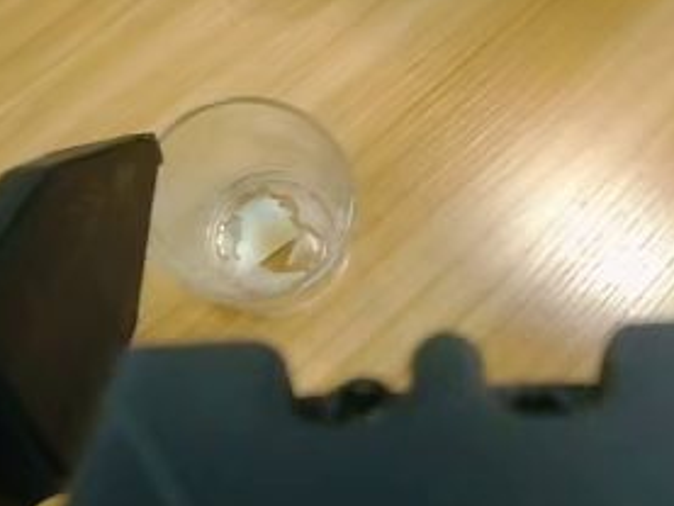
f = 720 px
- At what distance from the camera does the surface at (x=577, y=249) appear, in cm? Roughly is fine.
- 32 centimeters
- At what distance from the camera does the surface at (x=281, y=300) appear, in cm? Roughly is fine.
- 32 centimeters
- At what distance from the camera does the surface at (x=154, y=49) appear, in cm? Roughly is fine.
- 34 centimeters
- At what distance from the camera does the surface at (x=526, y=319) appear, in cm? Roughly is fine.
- 32 centimeters
